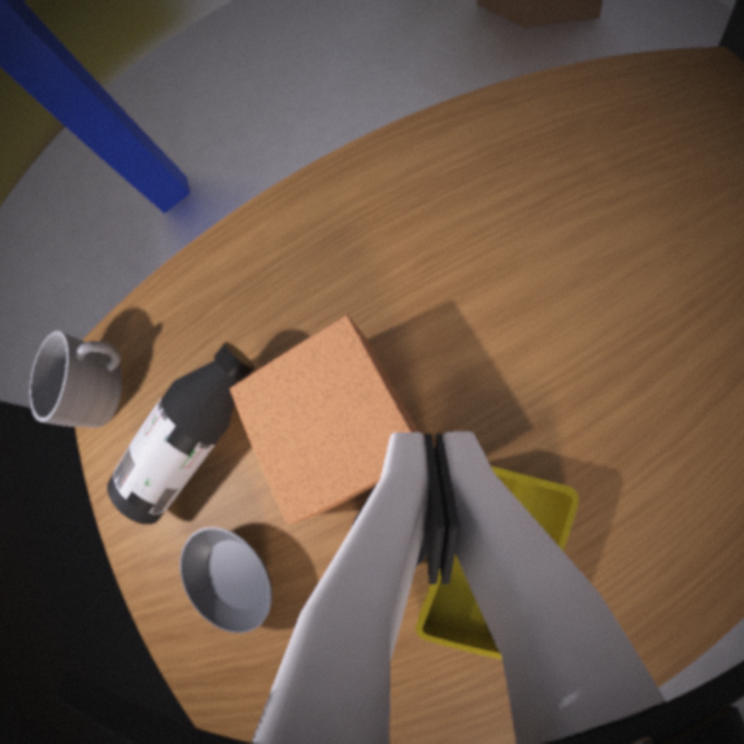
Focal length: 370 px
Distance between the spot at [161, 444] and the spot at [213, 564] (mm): 106 millimetres
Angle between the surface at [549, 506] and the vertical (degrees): 89 deg
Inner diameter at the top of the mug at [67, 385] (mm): 82 millimetres
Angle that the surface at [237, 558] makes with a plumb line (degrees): 90 deg
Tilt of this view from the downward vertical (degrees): 19 deg
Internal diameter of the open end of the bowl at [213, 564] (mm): 81 millimetres
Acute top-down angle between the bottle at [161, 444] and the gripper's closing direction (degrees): 48 deg
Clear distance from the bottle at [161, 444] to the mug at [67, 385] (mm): 75 millimetres
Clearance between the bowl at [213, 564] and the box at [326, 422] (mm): 47 millimetres
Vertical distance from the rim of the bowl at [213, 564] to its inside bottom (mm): 19 millimetres
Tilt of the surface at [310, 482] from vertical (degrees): 90 deg
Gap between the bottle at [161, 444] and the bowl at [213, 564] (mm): 33 millimetres
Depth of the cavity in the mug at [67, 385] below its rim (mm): 64 millimetres
